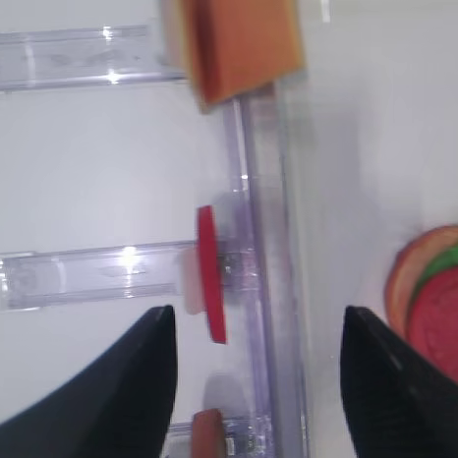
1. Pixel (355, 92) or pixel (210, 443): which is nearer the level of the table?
pixel (355, 92)
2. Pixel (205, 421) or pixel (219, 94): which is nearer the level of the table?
pixel (219, 94)
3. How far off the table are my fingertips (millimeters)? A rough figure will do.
203 millimeters
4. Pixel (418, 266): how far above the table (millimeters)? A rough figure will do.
16 millimeters
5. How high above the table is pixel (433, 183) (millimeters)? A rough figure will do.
0 millimeters
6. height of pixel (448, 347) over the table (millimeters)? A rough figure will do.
31 millimeters
